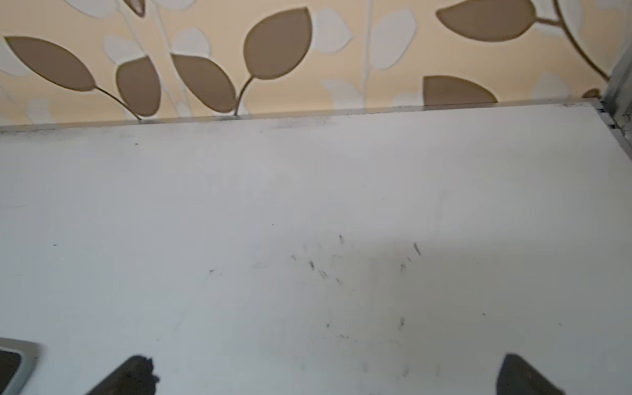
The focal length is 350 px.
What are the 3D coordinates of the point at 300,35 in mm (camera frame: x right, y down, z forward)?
(-19, -192, 429)

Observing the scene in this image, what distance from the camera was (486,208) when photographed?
1.107ft

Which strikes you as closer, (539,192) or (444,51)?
(539,192)

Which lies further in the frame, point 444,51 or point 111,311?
point 444,51

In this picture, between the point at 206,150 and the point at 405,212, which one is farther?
the point at 206,150

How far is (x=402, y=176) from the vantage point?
0.380 metres

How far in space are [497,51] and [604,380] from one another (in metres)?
0.336

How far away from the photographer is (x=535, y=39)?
15.71 inches

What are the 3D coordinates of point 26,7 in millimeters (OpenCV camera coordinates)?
(-374, -230, 444)

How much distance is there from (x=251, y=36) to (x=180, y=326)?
1.071 ft

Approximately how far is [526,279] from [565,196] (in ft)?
0.340

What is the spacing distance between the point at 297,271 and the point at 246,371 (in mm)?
86

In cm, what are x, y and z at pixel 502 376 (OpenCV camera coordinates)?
(5.0, 4.5, 9.4)

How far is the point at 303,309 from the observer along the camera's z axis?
0.301 metres

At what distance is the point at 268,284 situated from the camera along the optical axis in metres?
0.321

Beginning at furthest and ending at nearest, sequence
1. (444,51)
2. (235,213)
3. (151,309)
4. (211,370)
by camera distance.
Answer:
(444,51) > (235,213) > (151,309) > (211,370)

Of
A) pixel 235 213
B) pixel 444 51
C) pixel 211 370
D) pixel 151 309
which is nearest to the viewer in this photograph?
pixel 211 370

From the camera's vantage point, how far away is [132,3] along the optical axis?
42.5 centimetres

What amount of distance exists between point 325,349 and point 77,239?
11.80 inches

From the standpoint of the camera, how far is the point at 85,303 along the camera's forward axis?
33.6cm

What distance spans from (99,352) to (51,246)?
0.153 meters

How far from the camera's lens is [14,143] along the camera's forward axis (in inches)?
20.94

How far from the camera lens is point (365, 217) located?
13.83 inches
